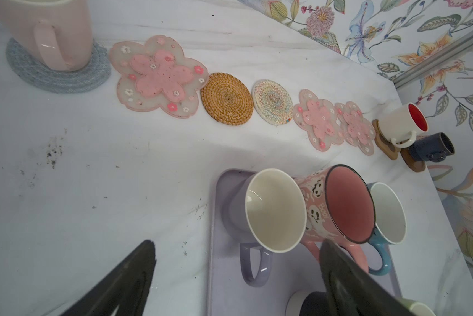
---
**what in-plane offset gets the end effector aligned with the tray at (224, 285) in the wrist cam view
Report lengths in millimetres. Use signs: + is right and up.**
[-15, -174]

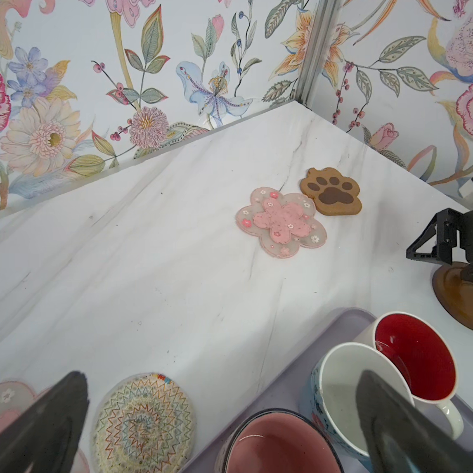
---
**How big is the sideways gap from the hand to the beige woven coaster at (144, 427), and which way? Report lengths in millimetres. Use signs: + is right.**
-81

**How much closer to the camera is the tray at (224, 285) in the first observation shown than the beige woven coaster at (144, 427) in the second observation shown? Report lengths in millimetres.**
55

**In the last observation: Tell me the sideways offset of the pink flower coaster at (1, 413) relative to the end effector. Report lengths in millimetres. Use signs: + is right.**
-233

